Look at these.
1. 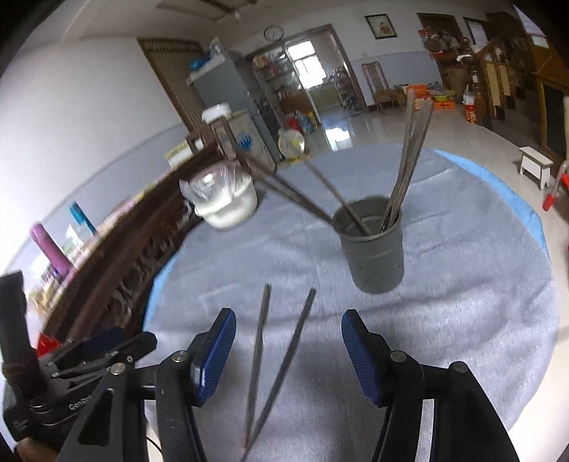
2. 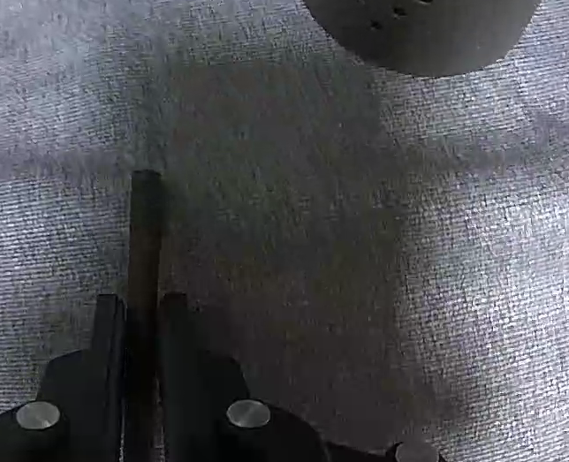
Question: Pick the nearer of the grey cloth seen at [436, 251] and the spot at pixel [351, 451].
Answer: The spot at pixel [351, 451].

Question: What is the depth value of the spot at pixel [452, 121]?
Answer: Approx. 137 millimeters.

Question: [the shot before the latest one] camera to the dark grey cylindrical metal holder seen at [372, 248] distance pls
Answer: Approx. 215 millimeters.

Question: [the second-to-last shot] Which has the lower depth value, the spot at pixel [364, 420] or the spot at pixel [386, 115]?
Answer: The spot at pixel [364, 420].

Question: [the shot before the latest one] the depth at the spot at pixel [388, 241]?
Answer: Approx. 210 millimeters.

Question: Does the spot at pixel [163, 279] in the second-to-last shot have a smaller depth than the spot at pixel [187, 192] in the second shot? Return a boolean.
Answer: False

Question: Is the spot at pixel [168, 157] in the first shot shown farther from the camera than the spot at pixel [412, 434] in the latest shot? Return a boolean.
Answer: True

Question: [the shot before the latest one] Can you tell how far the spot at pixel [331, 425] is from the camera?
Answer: Approx. 154 millimeters.

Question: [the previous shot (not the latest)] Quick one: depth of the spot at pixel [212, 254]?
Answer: Approx. 512 millimeters.

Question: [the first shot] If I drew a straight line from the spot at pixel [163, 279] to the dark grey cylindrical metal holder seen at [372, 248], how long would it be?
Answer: Approx. 519 millimeters.

